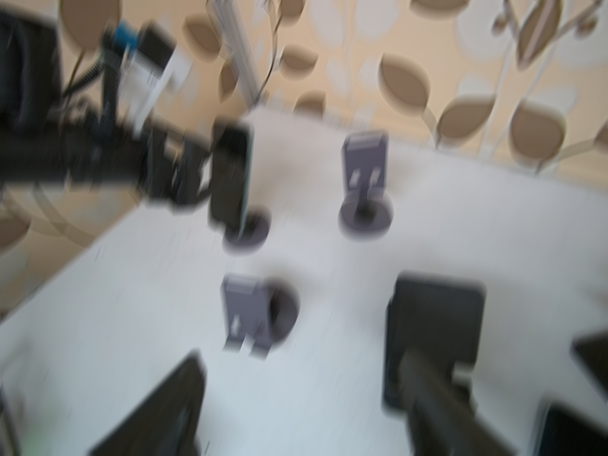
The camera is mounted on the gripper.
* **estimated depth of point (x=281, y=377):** 314 mm
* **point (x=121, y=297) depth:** 422 mm
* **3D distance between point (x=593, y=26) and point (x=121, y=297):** 733 mm
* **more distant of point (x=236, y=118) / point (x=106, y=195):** point (x=236, y=118)
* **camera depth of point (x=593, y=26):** 296 mm
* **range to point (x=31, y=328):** 419 mm
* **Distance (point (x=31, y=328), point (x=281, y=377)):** 432 mm
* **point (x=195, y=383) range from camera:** 89 mm
